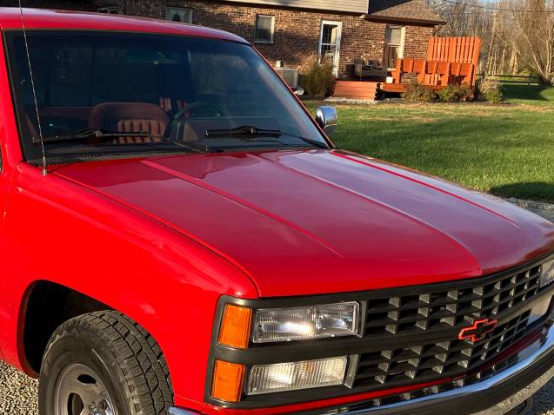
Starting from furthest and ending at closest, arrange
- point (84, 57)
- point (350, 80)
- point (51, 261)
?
point (350, 80) > point (84, 57) > point (51, 261)

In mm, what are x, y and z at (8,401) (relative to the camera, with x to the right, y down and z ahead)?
(-1332, 965, 3811)

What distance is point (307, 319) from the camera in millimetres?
2445

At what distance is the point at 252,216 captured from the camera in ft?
9.02

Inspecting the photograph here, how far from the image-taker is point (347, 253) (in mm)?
2596

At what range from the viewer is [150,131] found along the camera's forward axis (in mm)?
3543

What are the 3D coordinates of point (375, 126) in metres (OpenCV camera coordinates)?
(2.06, -1.71, 17.38)

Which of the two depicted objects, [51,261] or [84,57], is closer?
[51,261]

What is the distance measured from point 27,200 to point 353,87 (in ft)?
86.8

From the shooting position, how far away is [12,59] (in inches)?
135

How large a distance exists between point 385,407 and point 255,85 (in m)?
2.14

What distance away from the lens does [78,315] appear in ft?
9.96

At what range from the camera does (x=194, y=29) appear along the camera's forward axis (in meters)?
4.27

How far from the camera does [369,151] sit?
12.8 metres

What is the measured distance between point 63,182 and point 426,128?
1493 cm

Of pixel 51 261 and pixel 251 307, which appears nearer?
pixel 251 307

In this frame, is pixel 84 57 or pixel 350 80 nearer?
pixel 84 57

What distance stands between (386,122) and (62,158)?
1569cm

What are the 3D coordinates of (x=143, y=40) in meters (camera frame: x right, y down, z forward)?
(-0.65, -0.81, 3.87)

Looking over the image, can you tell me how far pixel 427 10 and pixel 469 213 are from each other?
34465mm

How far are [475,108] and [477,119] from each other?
17.4ft

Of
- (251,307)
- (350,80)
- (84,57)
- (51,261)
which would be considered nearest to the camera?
(251,307)

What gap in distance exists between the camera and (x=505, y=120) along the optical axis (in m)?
21.3
